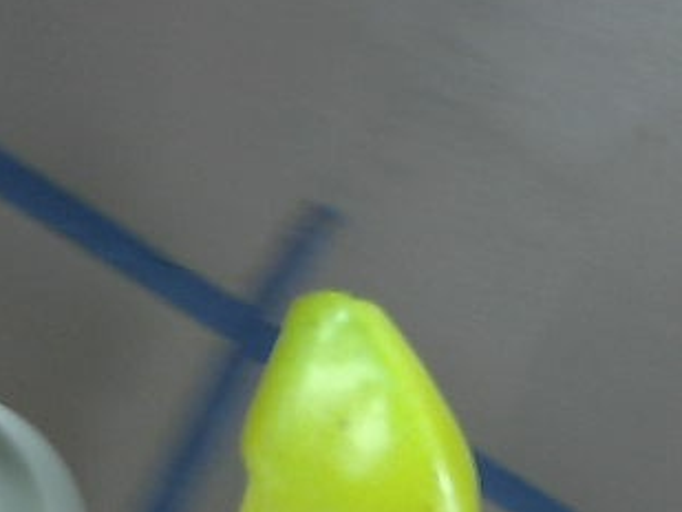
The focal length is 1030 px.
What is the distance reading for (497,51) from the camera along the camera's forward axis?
0.300m

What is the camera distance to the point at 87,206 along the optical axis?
24.5 cm

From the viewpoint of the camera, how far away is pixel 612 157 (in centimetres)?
31.6

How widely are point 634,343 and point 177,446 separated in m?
0.145

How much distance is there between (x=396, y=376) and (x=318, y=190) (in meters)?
0.131

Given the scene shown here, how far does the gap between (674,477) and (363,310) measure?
0.202 m

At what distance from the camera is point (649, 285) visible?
31.9 centimetres

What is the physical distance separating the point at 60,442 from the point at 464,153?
0.446 feet

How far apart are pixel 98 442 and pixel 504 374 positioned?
11.7cm

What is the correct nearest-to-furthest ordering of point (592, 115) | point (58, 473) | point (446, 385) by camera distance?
point (58, 473), point (446, 385), point (592, 115)

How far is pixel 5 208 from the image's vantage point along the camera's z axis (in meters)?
0.236

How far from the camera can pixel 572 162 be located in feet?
1.014

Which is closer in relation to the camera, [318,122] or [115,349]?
[115,349]

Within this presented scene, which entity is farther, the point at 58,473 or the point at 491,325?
the point at 491,325

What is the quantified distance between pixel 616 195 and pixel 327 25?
104mm

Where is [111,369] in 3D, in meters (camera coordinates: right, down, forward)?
(-0.055, 0.027, 0.245)

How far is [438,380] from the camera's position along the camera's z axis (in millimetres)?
284

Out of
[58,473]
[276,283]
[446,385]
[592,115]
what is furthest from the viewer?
[592,115]

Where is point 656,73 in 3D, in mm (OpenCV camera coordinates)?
(97, -56, 325)

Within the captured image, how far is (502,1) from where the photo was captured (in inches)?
11.87

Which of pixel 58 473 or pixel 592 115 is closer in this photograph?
pixel 58 473

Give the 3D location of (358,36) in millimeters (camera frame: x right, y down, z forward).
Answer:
(5, -60, 281)

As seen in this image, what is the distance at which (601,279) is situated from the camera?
31.1 cm
